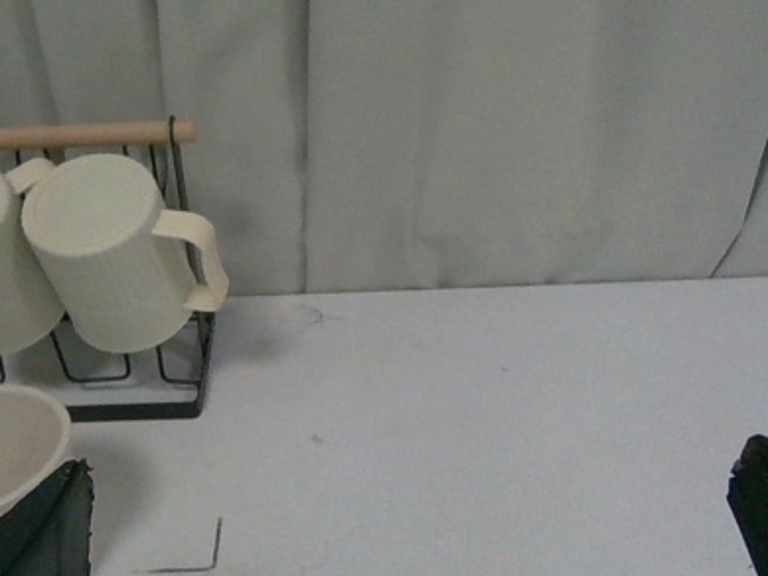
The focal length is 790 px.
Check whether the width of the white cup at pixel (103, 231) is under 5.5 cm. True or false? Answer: False
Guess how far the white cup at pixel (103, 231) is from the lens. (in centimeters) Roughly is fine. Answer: 41 cm
